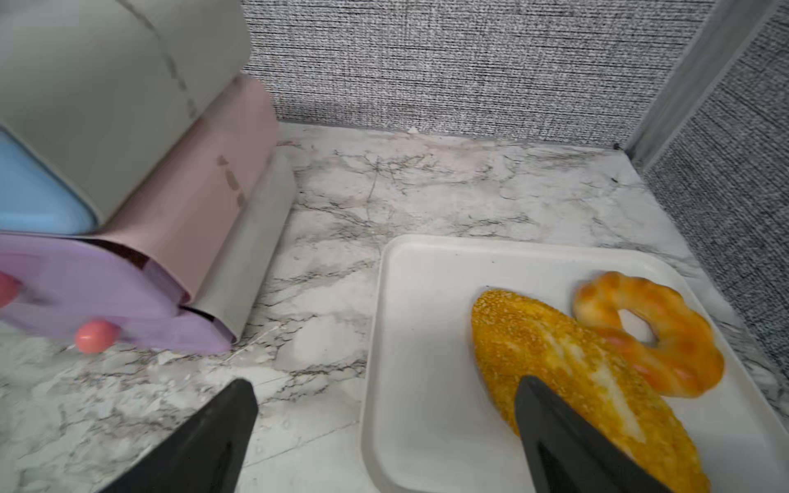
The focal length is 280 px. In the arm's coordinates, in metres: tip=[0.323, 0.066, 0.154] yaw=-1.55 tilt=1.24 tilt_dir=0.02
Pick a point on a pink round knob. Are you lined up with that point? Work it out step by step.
Pink round knob: at (97, 334)
Where the gripper would land, going straight down: (386, 464)
Gap right in the image ≈ -0.225 m
Gap up in the image ≈ 0.069 m
Image right, in the arm's axes = (cos(yaw), sin(yaw)) = (cos(-1.55), sin(-1.55)) = (0.021, -1.000)
Image up, in the arm's axes = (-sin(yaw), cos(yaw)) = (1.000, 0.021)
Move = gap right × image right + gap up × image up = -0.225 × (0.021, -1.000) + 0.069 × (1.000, 0.021) = (0.064, 0.226) m
Target = tip + move = (0.323, 0.066) + (0.064, 0.226) = (0.387, 0.292) m
Length of the move = √(0.064² + 0.226²) = 0.235 m
Lined up (within 0.02 m)? 0.235 ≥ 0.02, so no
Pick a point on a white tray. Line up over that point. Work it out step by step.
White tray: at (439, 442)
Where the gripper would land, going straight down: (386, 464)
Gap right in the image ≈ 0.040 m
Gap up in the image ≈ 0.012 m
Image right, in the arm's axes = (cos(yaw), sin(yaw)) = (cos(-1.55), sin(-1.55)) = (0.021, -1.000)
Image up, in the arm's axes = (-sin(yaw), cos(yaw)) = (1.000, 0.021)
Move = gap right × image right + gap up × image up = 0.040 × (0.021, -1.000) + 0.012 × (1.000, 0.021) = (0.013, -0.040) m
Target = tip + move = (0.323, 0.066) + (0.013, -0.040) = (0.336, 0.026) m
Length of the move = √(0.013² + (-0.040)²) = 0.042 m
Lined up already (within 0.02 m)? 0.042 ≥ 0.02, so no
